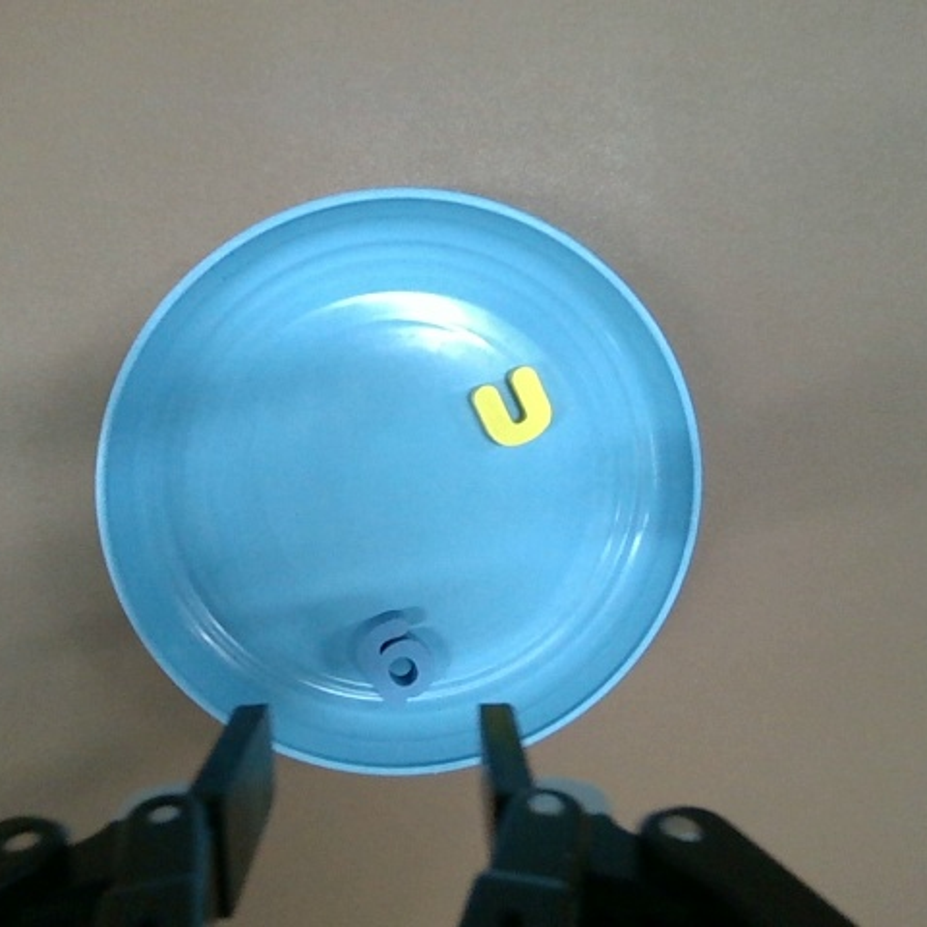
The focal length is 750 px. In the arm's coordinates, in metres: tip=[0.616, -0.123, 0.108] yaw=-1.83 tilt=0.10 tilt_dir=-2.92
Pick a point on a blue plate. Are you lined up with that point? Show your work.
Blue plate: at (365, 549)
Spot straight below the gripper: (375, 570)
Error right in the picture: about -0.003 m
Error up in the picture: about 0.007 m
Picture right, in the arm's axes = (cos(yaw), sin(yaw)) = (cos(-1.83), sin(-1.83)) = (-0.256, -0.967)
Picture up, in the arm's axes = (-sin(yaw), cos(yaw)) = (0.967, -0.256)
Move = error right * picture right + error up * picture up = -0.003 * (-0.256, -0.967) + 0.007 * (0.967, -0.256) = (0.008, 0.001) m
Goal = tip + move = (0.616, -0.123) + (0.008, 0.001) = (0.624, -0.122) m
Distance to move = sqrt(0.008^2 + 0.001^2) = 0.008 m
Lined up (within 0.02 m)? 0.008 < 0.02, so yes
